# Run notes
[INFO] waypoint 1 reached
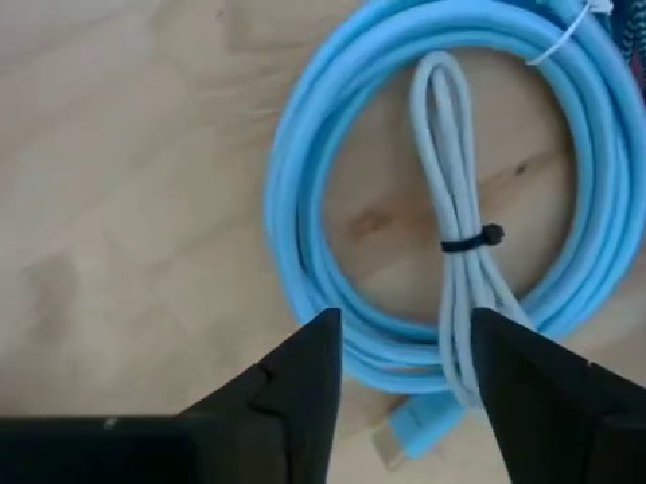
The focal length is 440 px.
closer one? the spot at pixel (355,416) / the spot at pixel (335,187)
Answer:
Looking at the spot at pixel (355,416) and the spot at pixel (335,187), the camera sits closer to the spot at pixel (335,187).
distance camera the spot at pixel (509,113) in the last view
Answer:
The spot at pixel (509,113) in the last view has a depth from the camera of 138mm.
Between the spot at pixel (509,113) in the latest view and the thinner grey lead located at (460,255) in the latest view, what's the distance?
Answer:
Measured in 3D, the distance from the spot at pixel (509,113) in the latest view to the thinner grey lead located at (460,255) in the latest view is 51mm.
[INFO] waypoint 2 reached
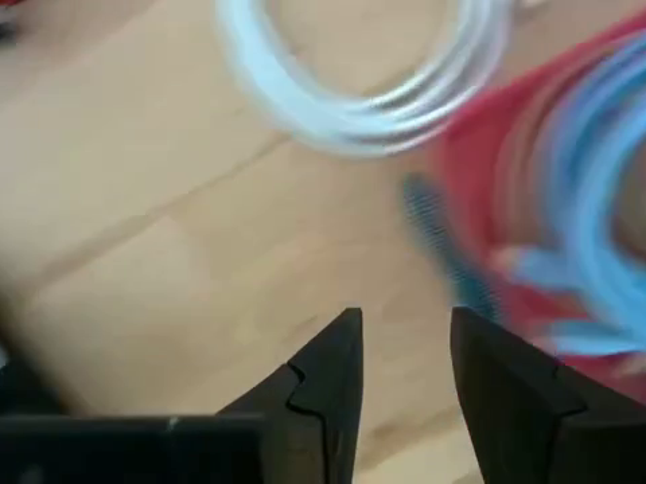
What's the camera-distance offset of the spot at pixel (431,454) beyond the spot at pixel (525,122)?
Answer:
The depth of the spot at pixel (431,454) exceeds that of the spot at pixel (525,122) by 44mm.
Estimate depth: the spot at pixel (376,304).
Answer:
The distance from the camera to the spot at pixel (376,304) is 255mm.
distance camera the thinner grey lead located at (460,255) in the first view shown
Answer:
The thinner grey lead located at (460,255) in the first view shown sits 131mm from the camera.
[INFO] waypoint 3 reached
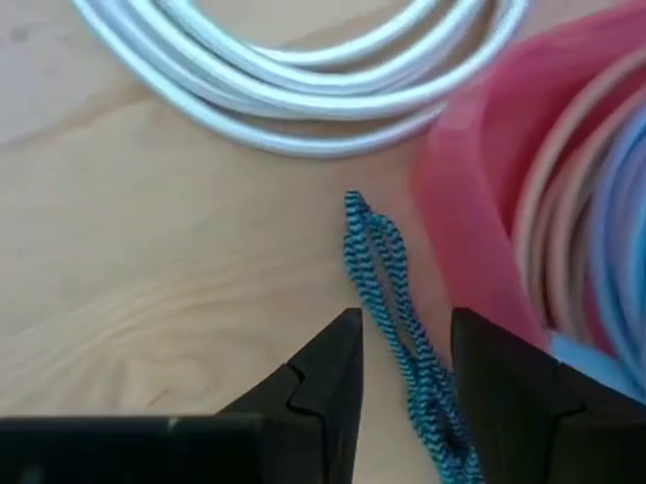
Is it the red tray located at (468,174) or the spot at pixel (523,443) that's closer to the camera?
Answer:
Of the red tray located at (468,174) and the spot at pixel (523,443), the one in front from the camera's view is the spot at pixel (523,443).
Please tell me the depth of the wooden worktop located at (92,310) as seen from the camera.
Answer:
The distance from the camera to the wooden worktop located at (92,310) is 137mm.
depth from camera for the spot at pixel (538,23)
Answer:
The camera is separated from the spot at pixel (538,23) by 135mm.
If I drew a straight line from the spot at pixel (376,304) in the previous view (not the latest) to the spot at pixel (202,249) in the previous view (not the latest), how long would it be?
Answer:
The spot at pixel (376,304) in the previous view (not the latest) and the spot at pixel (202,249) in the previous view (not the latest) sit about 105mm from each other.
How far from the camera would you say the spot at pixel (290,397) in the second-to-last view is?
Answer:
The spot at pixel (290,397) in the second-to-last view appears at a camera distance of 64mm.
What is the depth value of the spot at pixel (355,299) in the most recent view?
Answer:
As far as I can tell, the spot at pixel (355,299) in the most recent view is 144mm from the camera.
